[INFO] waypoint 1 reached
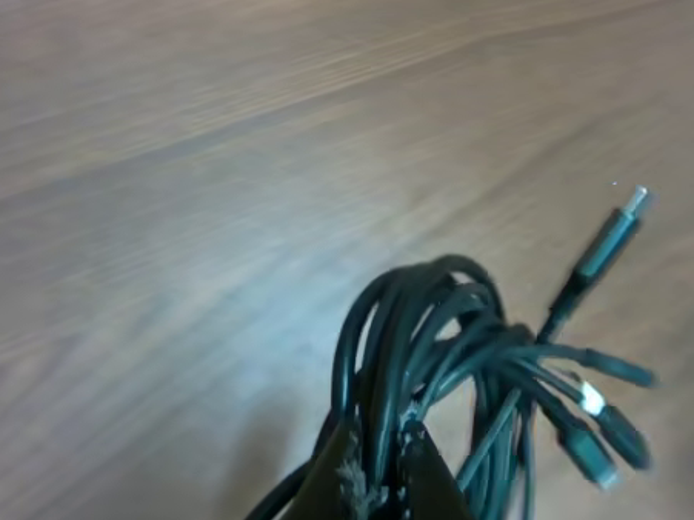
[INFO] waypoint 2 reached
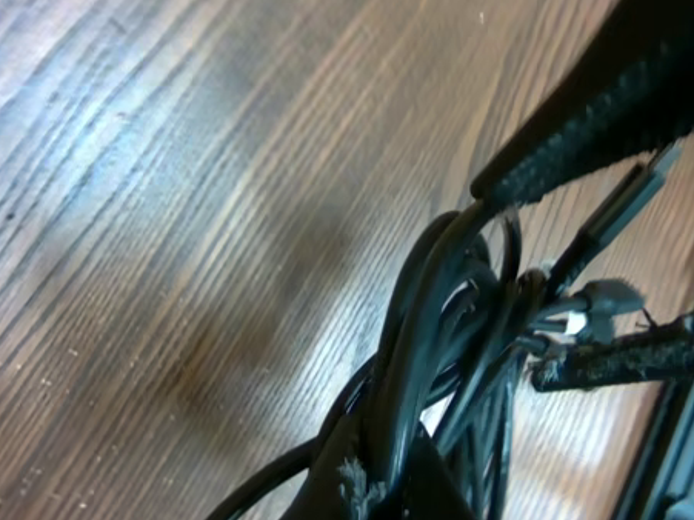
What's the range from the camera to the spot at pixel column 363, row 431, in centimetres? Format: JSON {"estimate_cm": 8.0}
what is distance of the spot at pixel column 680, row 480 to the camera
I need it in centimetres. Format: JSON {"estimate_cm": 28.3}
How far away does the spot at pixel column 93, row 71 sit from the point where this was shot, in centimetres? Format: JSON {"estimate_cm": 18.5}
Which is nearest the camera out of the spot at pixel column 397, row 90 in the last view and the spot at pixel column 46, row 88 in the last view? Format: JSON {"estimate": "spot at pixel column 46, row 88 in the last view"}
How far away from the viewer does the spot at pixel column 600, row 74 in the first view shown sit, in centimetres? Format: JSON {"estimate_cm": 41.9}
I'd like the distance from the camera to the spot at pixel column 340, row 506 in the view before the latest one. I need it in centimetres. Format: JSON {"estimate_cm": 6.1}
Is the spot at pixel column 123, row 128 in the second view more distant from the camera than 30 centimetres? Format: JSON {"estimate": false}
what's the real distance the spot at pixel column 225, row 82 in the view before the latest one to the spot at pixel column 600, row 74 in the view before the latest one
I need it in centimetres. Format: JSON {"estimate_cm": 31.5}
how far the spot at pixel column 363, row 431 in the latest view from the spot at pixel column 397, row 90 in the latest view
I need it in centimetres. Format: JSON {"estimate_cm": 18.2}
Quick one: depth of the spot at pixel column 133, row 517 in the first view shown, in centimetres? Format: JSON {"estimate_cm": 25.3}
